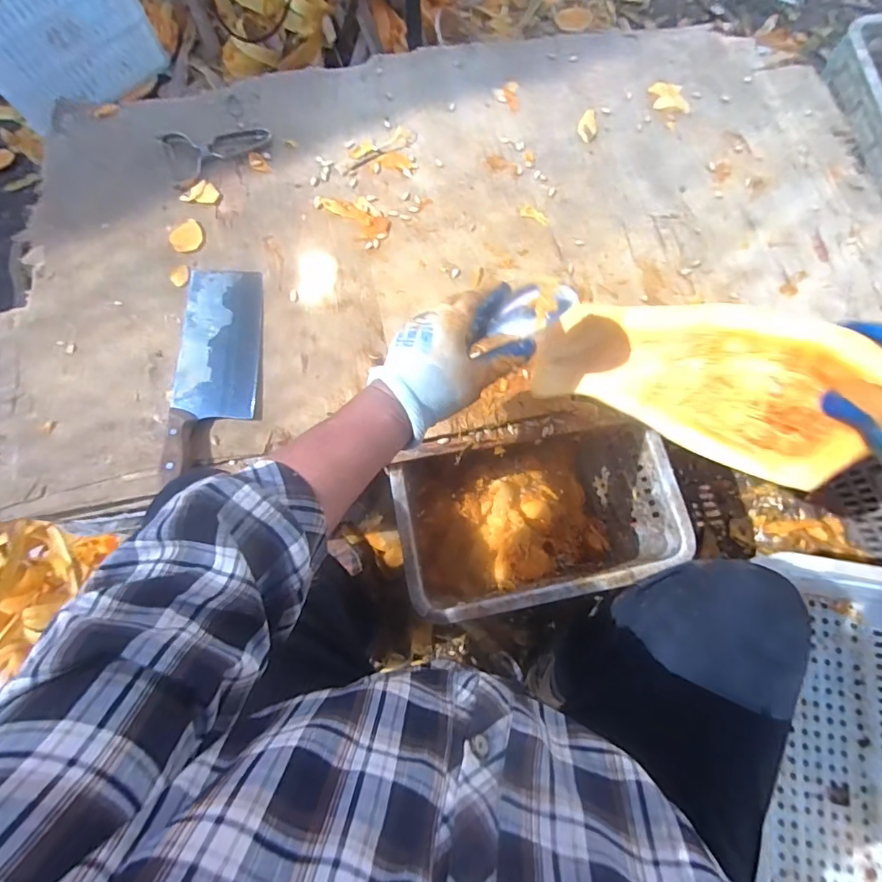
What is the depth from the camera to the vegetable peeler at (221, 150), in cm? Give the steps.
Edges: (169, 170), (270, 133)
Physical size parallel to the image plane ≈ 14.9 cm
Apparent size = √((270 − 169)² + (170 − 133)²) = 108 px
Focal length ≈ 470 px
Depth = focal length × physical size ÷ apparent size = 470 × 14.9 ÷ 108 = 64.8 cm
